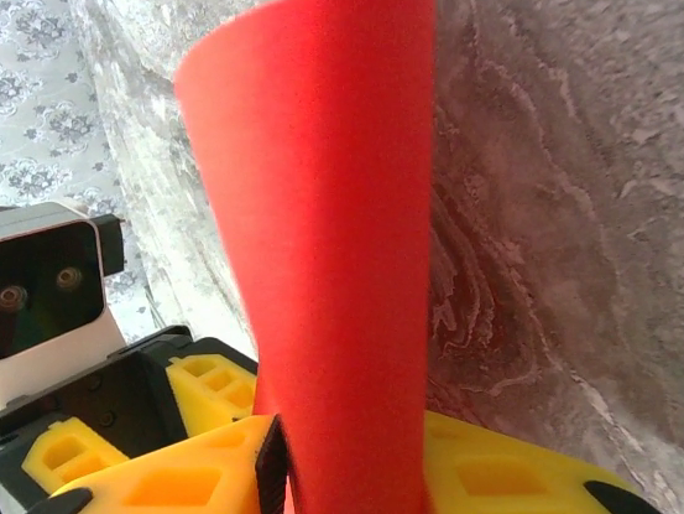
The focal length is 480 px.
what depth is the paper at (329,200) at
Approximately 2.1 in.

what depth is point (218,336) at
Approximately 15.1 in.

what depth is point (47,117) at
Approximately 22.7 in.

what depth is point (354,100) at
Approximately 1.9 in.

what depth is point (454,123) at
Approximately 4.1 in.

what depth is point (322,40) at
Approximately 1.8 in.

